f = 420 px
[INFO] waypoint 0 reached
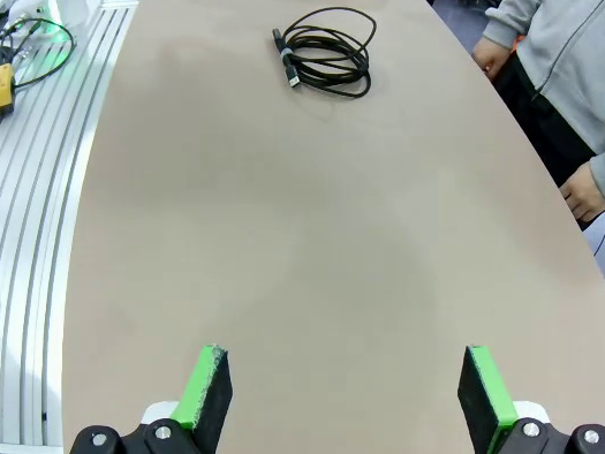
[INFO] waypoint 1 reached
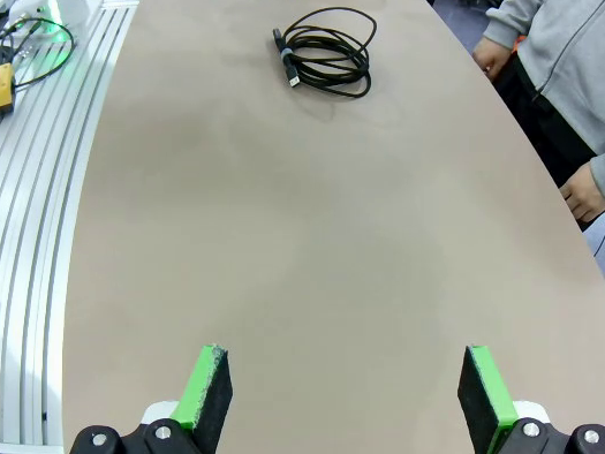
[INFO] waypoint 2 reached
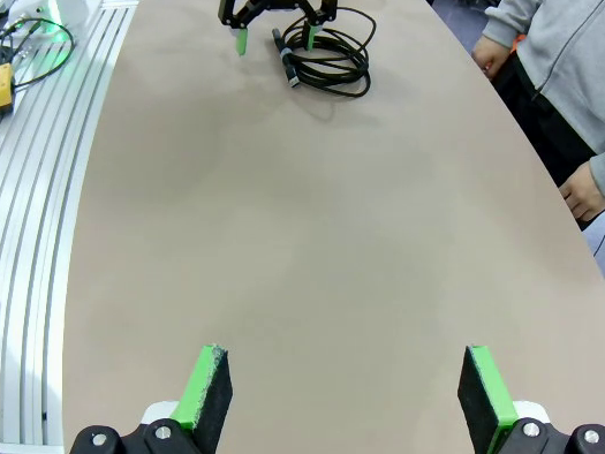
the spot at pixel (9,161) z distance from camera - 55 cm
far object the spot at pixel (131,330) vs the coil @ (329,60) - the coil @ (329,60)
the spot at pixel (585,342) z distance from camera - 38 cm
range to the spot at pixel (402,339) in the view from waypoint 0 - 34 cm
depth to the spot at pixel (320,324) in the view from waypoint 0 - 34 cm
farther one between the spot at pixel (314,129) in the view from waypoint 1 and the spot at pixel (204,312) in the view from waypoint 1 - the spot at pixel (314,129) in the view from waypoint 1
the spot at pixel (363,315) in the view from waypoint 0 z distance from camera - 35 cm
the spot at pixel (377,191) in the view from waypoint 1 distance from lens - 44 cm
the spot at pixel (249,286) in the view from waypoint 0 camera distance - 35 cm
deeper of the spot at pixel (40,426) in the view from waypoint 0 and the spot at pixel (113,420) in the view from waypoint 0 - the spot at pixel (40,426) in the view from waypoint 0
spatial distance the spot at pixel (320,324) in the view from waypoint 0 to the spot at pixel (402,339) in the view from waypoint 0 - 7 cm
